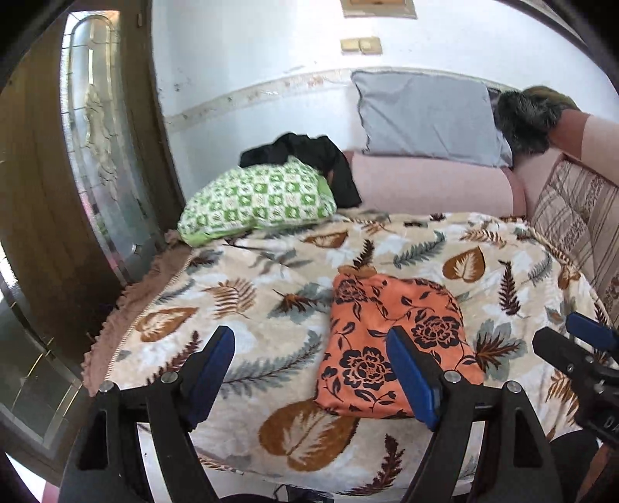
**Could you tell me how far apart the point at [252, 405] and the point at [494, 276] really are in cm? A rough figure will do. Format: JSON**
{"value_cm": 59}

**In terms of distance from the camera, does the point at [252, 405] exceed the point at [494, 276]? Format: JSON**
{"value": false}

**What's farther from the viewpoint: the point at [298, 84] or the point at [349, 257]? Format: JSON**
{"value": "point at [298, 84]"}

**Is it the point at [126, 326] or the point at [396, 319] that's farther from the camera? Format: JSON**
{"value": "point at [126, 326]"}

